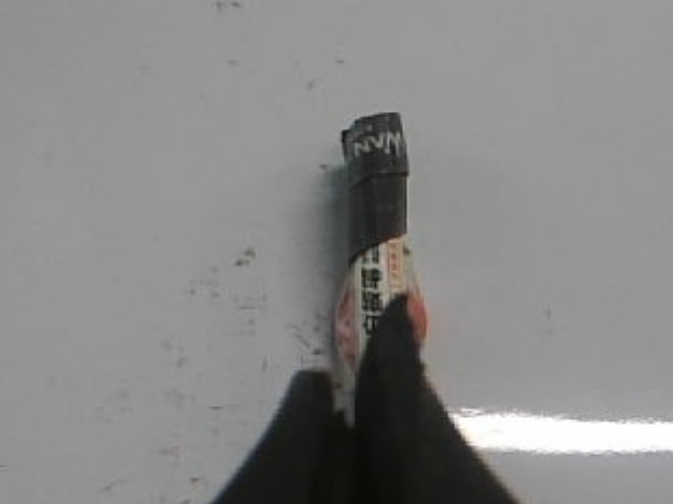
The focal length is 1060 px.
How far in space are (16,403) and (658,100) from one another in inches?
9.33

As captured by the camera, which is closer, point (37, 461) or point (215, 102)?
point (37, 461)

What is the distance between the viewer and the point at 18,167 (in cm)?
36.3

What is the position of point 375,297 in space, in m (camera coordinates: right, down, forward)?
(0.012, 0.014, 0.326)

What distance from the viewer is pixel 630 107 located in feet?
1.192

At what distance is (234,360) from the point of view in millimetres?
347

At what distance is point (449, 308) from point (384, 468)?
24.5cm

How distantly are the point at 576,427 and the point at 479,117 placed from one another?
10.8cm

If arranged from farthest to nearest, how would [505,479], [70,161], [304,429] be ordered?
[70,161], [505,479], [304,429]

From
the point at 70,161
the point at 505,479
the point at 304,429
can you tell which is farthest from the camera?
the point at 70,161

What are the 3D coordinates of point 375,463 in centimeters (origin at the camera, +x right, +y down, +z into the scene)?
(0.4, 2.2, 11.2)

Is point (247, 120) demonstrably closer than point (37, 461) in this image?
No

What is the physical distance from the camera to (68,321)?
35.1 centimetres

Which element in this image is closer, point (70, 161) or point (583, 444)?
point (583, 444)

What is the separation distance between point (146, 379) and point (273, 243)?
60 millimetres

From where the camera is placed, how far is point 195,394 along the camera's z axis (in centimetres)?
34.5

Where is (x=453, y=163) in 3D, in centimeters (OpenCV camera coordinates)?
(4.0, -3.0, 36.1)

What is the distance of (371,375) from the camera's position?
0.123 m

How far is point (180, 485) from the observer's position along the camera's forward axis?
339 mm

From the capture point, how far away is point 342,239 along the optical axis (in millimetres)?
356

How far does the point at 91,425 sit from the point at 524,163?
166mm

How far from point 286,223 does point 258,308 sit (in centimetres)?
3.0

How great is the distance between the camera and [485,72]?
1.205ft
